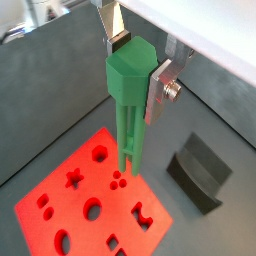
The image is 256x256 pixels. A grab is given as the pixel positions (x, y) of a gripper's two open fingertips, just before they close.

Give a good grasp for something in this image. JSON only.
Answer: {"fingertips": [[181, 195], [194, 175]]}

